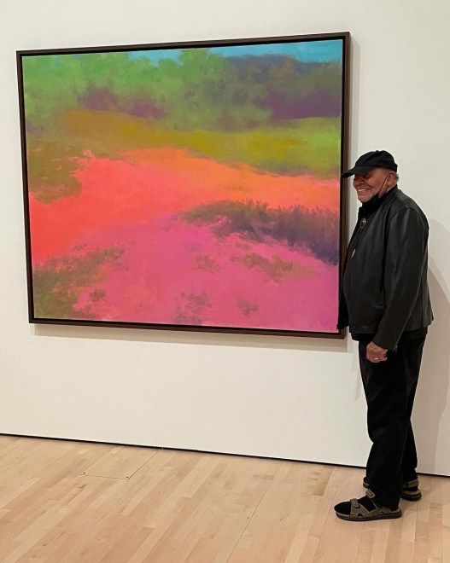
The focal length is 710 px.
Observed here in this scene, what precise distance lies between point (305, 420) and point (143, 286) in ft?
3.33

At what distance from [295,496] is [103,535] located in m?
0.83

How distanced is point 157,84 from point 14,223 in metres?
1.05

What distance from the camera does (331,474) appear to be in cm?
329

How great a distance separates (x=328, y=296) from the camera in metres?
3.28

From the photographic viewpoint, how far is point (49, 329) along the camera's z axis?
3709 millimetres

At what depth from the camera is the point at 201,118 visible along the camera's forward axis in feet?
10.9

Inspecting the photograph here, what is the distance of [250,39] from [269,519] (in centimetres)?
206

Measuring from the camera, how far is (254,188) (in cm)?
329

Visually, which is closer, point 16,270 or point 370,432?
point 370,432

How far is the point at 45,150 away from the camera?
3.54 m

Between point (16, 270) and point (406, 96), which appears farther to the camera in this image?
point (16, 270)

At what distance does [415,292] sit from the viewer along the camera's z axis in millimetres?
2676

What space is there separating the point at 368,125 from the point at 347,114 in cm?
11

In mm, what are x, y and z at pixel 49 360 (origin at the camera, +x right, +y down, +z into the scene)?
(-919, 413, 3727)

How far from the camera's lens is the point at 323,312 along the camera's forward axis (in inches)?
129

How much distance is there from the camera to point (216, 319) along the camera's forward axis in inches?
135

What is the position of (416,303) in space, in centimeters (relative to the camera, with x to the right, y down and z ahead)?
(76, 9, 283)

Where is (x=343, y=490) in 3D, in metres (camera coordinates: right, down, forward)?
(0.52, 0.92, 3.12)

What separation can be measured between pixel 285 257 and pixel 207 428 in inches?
37.2

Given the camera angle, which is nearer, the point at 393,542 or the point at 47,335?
the point at 393,542
